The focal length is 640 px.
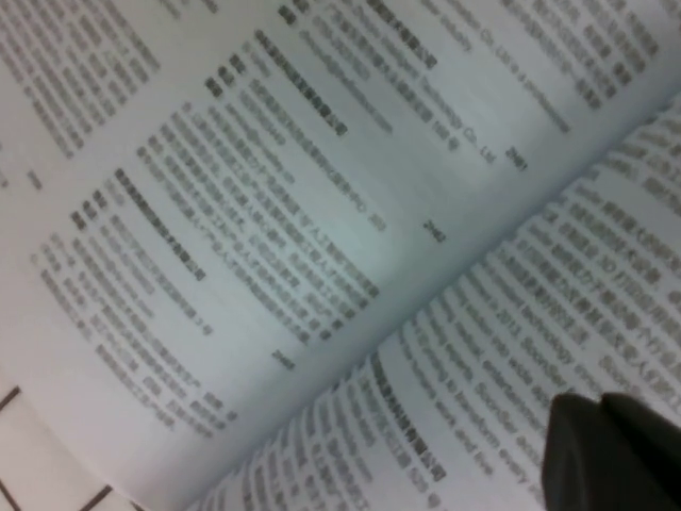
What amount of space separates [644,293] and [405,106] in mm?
91

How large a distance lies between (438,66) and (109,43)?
0.393 ft

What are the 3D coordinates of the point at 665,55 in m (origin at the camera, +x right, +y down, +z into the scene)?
(0.095, -0.062, 0.190)

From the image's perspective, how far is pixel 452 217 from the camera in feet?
0.67

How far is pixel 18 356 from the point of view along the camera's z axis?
24.3cm

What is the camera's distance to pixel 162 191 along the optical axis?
0.751ft

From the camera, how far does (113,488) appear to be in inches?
9.10

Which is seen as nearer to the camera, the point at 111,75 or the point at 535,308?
the point at 535,308

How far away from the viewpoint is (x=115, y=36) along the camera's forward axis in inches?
9.26

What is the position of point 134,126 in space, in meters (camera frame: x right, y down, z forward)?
(-0.073, -0.051, 0.232)

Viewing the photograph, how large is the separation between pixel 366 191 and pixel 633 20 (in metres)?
0.09

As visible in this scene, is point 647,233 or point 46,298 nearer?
point 647,233

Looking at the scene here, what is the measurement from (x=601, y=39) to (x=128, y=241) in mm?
169

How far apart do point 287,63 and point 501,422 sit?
134mm

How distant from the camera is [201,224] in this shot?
0.23 m

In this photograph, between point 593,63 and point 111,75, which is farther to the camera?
point 111,75

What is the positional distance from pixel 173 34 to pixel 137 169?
0.162ft

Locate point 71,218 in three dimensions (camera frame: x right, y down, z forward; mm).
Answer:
(-98, -19, 238)

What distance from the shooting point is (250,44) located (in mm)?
222

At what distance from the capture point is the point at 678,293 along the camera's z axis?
0.17 m

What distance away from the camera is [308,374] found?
21.7cm
